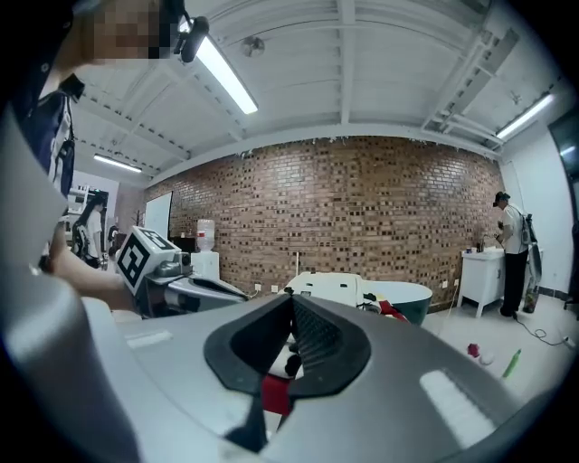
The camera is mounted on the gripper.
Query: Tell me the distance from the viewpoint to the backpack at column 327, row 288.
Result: 1.8 feet
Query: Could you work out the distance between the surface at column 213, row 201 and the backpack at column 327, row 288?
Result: 7.4 feet
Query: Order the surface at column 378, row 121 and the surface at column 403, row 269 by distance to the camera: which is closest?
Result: the surface at column 403, row 269
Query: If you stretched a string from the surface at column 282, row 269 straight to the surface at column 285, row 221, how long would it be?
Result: 2.1 feet
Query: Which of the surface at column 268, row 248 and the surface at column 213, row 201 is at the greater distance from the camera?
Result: the surface at column 213, row 201
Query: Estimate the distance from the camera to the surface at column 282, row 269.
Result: 5.6 feet
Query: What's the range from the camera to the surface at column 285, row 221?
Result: 5.7 feet
